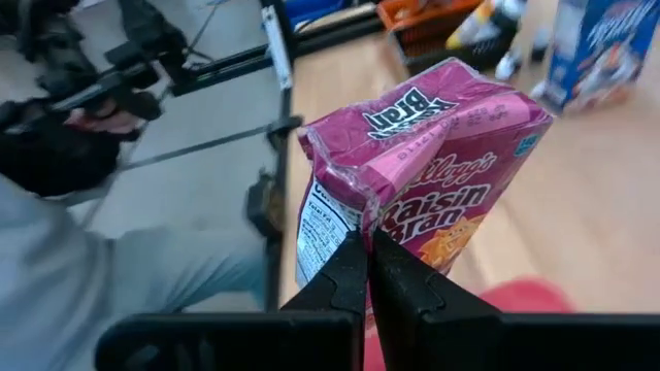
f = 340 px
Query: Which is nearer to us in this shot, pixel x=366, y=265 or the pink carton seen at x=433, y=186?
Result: pixel x=366, y=265
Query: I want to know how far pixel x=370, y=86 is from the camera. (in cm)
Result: ~54.5 cm
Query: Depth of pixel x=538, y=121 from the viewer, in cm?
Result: ~11.6 cm
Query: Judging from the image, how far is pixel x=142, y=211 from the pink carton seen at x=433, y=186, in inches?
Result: ~86.4 in
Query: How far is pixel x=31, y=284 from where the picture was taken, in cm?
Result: ~54.6 cm
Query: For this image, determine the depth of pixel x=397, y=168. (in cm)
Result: ~9.8 cm
